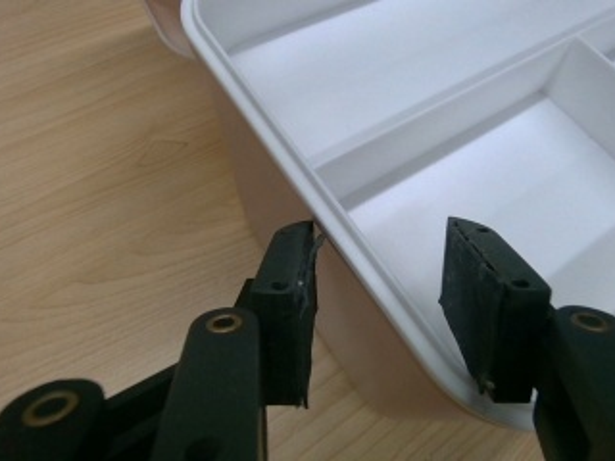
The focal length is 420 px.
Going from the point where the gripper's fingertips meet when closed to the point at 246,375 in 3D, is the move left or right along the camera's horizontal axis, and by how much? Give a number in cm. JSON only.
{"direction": "left", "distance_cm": 2.6}

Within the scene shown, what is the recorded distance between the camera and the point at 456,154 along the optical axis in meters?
0.165

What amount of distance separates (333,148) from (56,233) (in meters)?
0.169

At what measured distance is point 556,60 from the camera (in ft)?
0.552

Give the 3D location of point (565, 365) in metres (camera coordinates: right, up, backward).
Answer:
(0.038, -0.020, -0.058)

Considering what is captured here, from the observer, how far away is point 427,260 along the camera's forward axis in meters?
0.144

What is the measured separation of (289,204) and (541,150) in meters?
0.124

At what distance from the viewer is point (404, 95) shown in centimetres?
16.4

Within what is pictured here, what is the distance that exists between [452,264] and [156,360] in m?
0.166

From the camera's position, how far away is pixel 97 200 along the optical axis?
24.2 centimetres

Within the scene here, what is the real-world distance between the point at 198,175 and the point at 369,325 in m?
0.179

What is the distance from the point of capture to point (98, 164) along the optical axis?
9.95 inches

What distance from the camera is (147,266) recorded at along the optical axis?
0.741ft

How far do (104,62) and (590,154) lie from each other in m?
0.294

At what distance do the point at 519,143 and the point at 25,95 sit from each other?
290mm

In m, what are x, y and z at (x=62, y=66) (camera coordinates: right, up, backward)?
(-0.161, 0.108, -0.285)

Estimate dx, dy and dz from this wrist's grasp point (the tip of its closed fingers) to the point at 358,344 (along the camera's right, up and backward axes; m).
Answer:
(-0.001, -0.031, -0.026)

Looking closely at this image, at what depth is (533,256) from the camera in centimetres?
15.0

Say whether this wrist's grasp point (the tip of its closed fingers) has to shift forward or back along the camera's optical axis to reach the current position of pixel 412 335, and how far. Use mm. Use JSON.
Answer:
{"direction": "back", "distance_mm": 34}

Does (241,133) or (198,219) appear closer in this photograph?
(241,133)

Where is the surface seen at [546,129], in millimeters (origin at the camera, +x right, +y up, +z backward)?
(104, 44, -174)

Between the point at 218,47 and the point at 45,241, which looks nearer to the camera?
the point at 218,47

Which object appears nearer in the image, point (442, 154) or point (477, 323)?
point (477, 323)

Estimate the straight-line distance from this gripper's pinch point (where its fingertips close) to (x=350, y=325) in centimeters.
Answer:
2.6

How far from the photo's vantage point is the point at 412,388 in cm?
10.5

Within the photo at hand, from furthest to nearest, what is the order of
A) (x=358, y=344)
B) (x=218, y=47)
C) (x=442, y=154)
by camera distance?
1. (x=442, y=154)
2. (x=358, y=344)
3. (x=218, y=47)

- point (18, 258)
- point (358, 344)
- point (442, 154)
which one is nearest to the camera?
point (358, 344)
